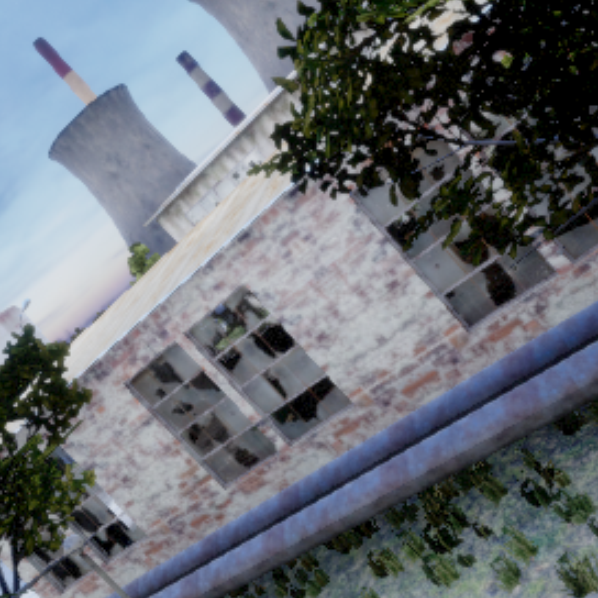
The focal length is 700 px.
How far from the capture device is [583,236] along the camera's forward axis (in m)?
13.1

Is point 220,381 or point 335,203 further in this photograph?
point 220,381

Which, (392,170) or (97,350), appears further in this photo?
(97,350)

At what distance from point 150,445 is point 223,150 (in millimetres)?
23060

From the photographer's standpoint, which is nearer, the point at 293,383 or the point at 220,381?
the point at 220,381

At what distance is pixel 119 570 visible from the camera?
16652 mm

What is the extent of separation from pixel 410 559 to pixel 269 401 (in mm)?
5401

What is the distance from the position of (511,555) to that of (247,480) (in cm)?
728

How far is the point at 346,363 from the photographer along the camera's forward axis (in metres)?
13.1

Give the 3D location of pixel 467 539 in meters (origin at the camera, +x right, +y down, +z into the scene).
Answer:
(2.22, 3.27, 9.67)

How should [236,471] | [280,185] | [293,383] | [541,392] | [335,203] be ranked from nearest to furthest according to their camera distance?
[541,392], [335,203], [280,185], [236,471], [293,383]

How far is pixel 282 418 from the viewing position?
14804 millimetres

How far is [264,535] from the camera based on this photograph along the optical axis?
11025mm

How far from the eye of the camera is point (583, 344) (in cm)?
953

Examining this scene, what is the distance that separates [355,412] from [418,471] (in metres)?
3.84

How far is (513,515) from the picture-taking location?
30.9 ft

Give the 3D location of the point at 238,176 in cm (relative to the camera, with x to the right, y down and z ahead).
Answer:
(-443, -839, 4885)

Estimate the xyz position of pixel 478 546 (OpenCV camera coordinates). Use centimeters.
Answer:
(230, 326, 940)

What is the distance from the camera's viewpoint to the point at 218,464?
20887 millimetres

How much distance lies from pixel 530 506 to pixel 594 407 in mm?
1534

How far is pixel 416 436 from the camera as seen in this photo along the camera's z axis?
1064cm

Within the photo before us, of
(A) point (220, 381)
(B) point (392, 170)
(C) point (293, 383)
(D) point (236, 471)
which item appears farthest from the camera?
(C) point (293, 383)

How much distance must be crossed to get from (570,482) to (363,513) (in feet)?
9.08
